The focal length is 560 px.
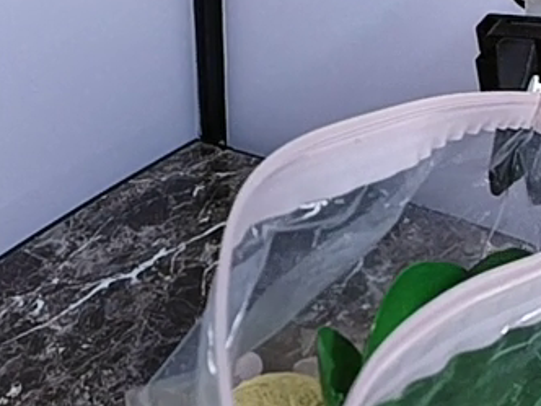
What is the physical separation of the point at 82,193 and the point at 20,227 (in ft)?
0.325

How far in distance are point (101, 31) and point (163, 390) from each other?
445 millimetres

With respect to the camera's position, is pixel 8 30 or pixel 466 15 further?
pixel 466 15

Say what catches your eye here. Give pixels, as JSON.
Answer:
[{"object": "pinkish zipper strip", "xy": [442, 121]}]

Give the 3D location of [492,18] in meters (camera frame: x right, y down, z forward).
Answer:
(0.115, -0.098, 0.268)

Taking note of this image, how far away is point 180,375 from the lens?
411mm

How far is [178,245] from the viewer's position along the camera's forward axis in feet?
1.911

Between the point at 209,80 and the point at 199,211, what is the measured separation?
26.2 centimetres

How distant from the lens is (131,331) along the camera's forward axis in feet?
1.541

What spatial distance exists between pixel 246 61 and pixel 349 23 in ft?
0.571

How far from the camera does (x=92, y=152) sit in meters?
0.682

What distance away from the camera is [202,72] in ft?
2.672

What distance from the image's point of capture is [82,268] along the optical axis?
54.8 cm

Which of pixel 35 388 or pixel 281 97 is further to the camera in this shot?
pixel 281 97

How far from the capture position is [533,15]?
0.251 m

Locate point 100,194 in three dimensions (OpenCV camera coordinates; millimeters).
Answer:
(-223, -13, 714)

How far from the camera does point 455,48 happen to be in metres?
0.624

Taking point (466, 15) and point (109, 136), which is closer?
point (466, 15)
